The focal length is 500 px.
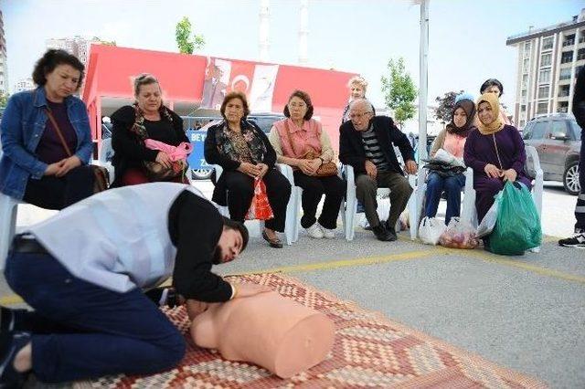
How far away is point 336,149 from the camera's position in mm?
17844

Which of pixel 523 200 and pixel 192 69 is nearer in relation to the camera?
pixel 523 200

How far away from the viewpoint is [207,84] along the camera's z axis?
57.3ft

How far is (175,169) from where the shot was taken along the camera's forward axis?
12.7ft

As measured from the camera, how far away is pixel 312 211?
470 centimetres

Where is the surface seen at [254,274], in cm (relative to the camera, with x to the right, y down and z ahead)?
(-25, 53, 326)

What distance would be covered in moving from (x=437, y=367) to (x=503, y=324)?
72cm

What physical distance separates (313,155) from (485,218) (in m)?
1.61

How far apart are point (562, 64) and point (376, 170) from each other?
65.3 meters

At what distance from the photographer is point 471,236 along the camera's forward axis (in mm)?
4262

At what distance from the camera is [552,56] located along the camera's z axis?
60500mm

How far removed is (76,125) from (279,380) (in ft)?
8.48

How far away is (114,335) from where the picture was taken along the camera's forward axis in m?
1.74

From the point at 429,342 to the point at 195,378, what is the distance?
3.38 ft

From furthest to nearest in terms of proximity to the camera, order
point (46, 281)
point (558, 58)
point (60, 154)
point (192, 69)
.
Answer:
point (558, 58) > point (192, 69) > point (60, 154) > point (46, 281)

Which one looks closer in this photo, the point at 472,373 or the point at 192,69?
the point at 472,373

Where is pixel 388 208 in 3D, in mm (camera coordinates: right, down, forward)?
(1003, 147, 5152)

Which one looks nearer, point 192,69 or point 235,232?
point 235,232

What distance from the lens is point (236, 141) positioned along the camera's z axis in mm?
4316

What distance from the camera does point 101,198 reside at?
1768mm

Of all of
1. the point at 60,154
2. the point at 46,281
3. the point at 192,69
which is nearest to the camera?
the point at 46,281

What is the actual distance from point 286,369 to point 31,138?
2.55 meters

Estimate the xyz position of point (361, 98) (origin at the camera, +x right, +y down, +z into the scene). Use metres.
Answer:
(0.72, -1.01, 5.20)
